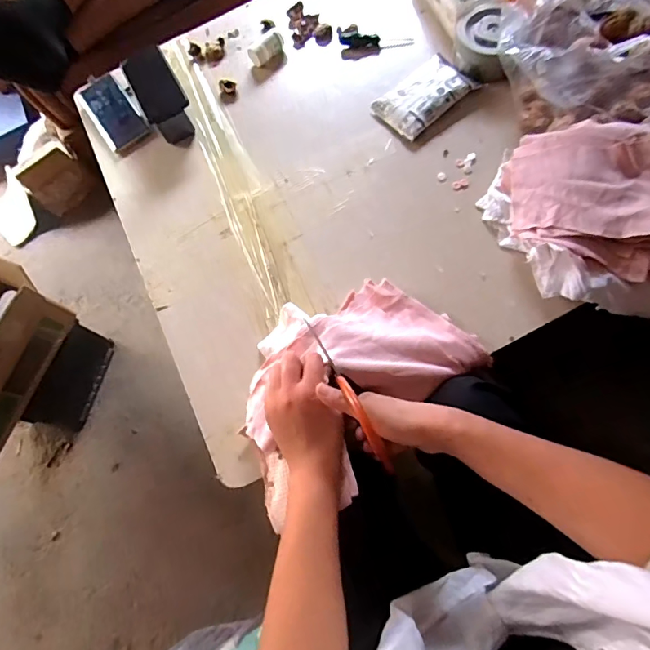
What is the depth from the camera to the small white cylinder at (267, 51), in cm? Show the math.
Edge pixels: (250, 60), (282, 37)
True size across the view: about 6.7 cm
Size in the image = sqrt((282 - 250)^2 + (60 - 37)^2) = 39 px
Focal length: about 460 px
Depth = focal length * true size / size in the image = 460 * 6.7 / 39 = 79.0 cm
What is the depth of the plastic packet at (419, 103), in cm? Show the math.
Edge pixels: (386, 125), (456, 68)
True size across the view: about 13.9 cm
Size in the image = sqrt((456 - 386)^2 + (125 - 68)^2) = 90 px
Depth = focal length * true size / size in the image = 460 * 13.9 / 90 = 71.0 cm
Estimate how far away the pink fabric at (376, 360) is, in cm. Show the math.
Edge pixels: (268, 519), (482, 345)
True size across the view: about 33.5 cm
Size in the image = sqrt((482 - 268)^2 + (519 - 345)^2) = 276 px
Depth = focal length * true size / size in the image = 460 * 33.5 / 276 = 55.8 cm
